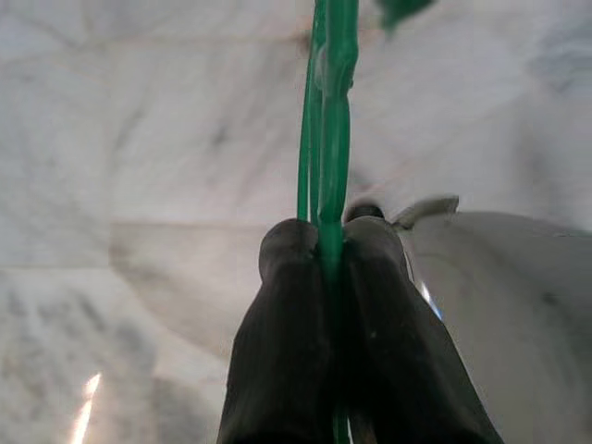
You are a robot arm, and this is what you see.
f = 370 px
How far from the marble floor near column 140, row 139 is the spot at pixel column 430, row 181?
50.5 cm
what is distance of the spot at pixel column 143, row 227 to the camera
66.6 cm
The marble floor near column 140, row 139 is how far from the camera?
65.0 cm
Compute the depth of the spot at pixel column 283, row 16 in camera coordinates.
60.8 cm
camera to the spot at pixel column 180, row 215 distance pls
66.0 cm
How far away from the viewer does the spot at pixel column 430, row 181 sit?
61.9 cm
How far does the camera sit from the spot at pixel column 202, row 329?
68.6 cm
